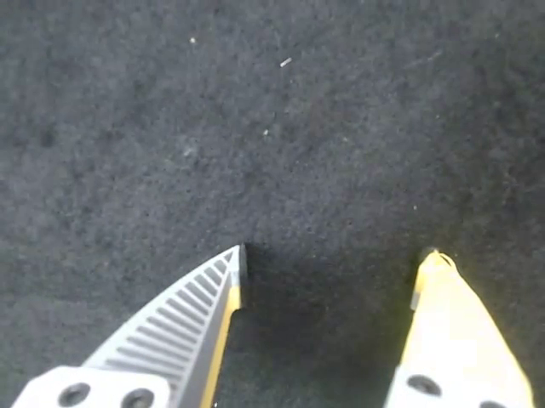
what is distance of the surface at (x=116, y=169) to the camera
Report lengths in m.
0.123
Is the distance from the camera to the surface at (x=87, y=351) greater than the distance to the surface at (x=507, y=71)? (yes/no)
yes
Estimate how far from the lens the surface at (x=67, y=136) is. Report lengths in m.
0.122
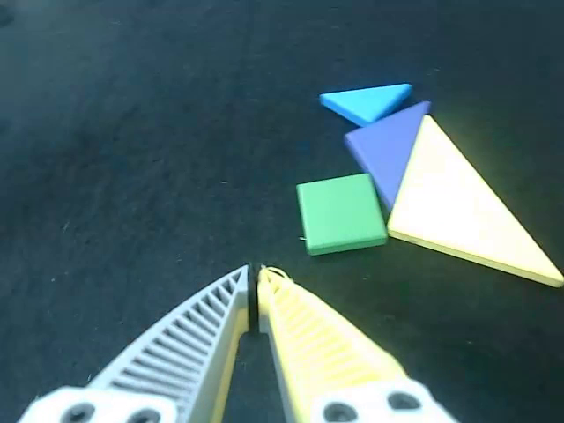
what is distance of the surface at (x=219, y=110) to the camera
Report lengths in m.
0.234
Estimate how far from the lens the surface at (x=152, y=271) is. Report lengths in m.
0.191
